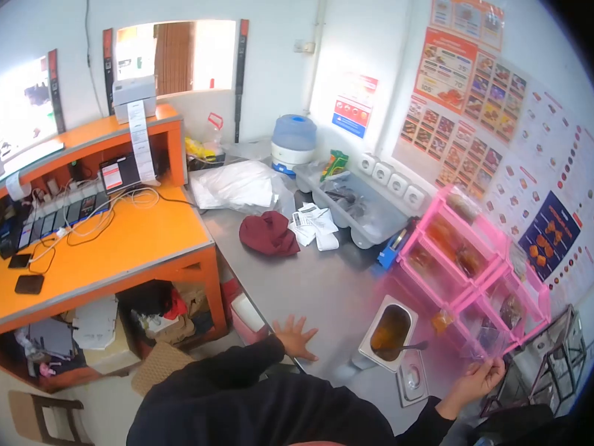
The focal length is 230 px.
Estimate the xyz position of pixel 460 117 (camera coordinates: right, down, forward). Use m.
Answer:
(0.594, -0.369, 0.588)

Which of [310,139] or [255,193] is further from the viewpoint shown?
[310,139]

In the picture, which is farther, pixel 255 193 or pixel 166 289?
pixel 166 289

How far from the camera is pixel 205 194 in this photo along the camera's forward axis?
2.851ft

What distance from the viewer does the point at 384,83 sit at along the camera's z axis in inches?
30.20

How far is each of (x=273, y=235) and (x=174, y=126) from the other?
22.30 inches

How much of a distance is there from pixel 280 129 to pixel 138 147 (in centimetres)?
65.7

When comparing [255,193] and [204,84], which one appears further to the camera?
[204,84]

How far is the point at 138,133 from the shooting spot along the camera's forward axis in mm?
631

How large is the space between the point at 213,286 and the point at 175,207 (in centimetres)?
36.4

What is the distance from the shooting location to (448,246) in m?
0.728

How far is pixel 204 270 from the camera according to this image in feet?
2.509

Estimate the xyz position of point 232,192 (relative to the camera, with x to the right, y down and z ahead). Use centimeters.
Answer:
(-23.0, -11.1, 79.3)

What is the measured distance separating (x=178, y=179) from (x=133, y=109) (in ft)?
1.198

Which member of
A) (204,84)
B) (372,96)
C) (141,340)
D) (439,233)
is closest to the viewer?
(439,233)

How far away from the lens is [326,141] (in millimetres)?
1169

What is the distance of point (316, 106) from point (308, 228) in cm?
72.1

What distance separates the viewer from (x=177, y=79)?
1.925m

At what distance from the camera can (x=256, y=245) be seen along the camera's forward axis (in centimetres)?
72.1

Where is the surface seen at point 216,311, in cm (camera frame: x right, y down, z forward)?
(-39.1, 44.0, 102.6)

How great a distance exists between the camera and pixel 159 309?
3.512ft

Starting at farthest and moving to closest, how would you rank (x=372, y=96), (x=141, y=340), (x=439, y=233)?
(x=141, y=340) → (x=372, y=96) → (x=439, y=233)

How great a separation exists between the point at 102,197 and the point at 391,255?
1.244 metres
